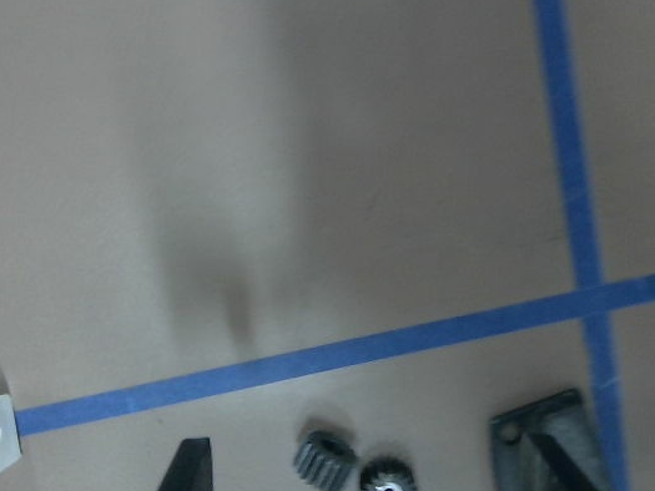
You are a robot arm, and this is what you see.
(1) Depth estimate for the spot at (517,198), please. Reply in plain English.
Solution: The camera is 22.6 cm from the spot at (517,198).
(2) How far into the scene is the spot at (333,196), counting from the camera? Reply in plain English.
Solution: I'd estimate 22.5 cm.
(3) The spot at (16,142) — depth? Reply in plain English.
Solution: Looks like 22.1 cm.
(4) Distance, the spot at (640,325) to the spot at (416,410)? Reply in plain English.
Solution: Roughly 9.7 cm.
(5) camera to the spot at (416,410) distance pls
Reply in plain English.
Solution: Looks like 23.7 cm.
